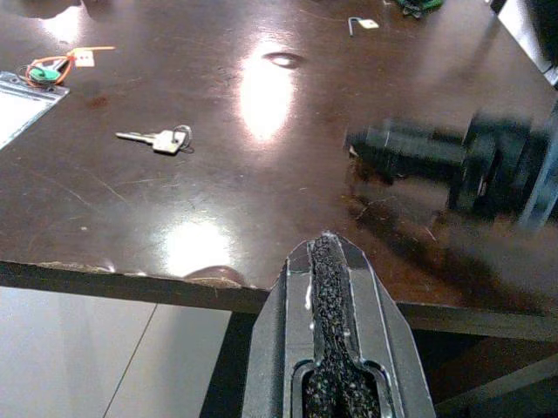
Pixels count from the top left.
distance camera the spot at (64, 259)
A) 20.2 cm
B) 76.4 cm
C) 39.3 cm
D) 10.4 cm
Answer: A
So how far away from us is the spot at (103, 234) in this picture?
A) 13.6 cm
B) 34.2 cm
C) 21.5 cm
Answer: C
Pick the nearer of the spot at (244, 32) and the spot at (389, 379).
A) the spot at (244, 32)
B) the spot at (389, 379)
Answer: B
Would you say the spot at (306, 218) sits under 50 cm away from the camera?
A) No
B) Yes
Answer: B
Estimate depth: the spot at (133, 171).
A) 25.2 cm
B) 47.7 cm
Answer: A
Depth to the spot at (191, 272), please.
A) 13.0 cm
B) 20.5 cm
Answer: B
